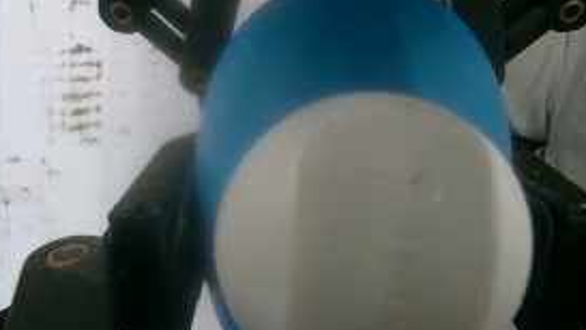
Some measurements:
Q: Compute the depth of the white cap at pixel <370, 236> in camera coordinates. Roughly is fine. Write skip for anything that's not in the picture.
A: 6 cm.
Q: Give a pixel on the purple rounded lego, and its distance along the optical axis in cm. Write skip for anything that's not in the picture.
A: skip
